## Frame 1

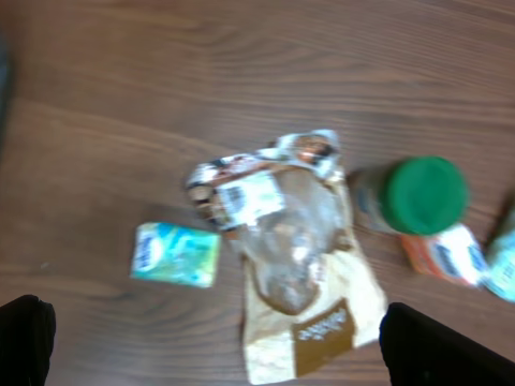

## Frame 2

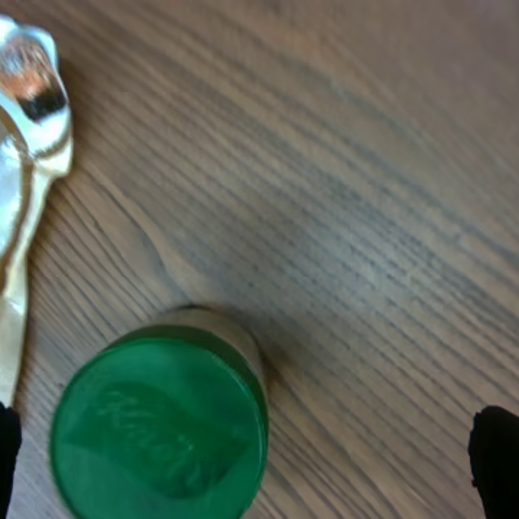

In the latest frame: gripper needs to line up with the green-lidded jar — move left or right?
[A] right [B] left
[B]
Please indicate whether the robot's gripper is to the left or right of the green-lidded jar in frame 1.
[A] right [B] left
[B]
